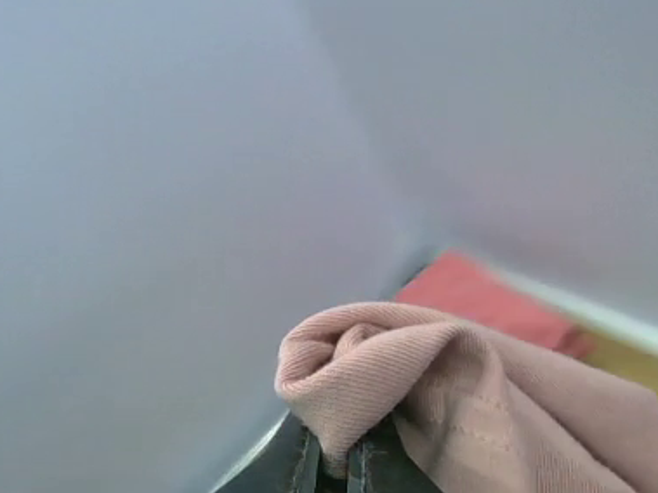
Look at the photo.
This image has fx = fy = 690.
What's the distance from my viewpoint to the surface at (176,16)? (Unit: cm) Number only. 68.8
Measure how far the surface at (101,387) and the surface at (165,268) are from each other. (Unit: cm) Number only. 15.5
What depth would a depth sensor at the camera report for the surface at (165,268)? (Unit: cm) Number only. 76.7
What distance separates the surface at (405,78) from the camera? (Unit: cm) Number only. 73.7
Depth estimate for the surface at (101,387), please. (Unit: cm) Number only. 77.2
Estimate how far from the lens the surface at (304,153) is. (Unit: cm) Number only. 81.5
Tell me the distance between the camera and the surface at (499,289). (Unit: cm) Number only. 75.3
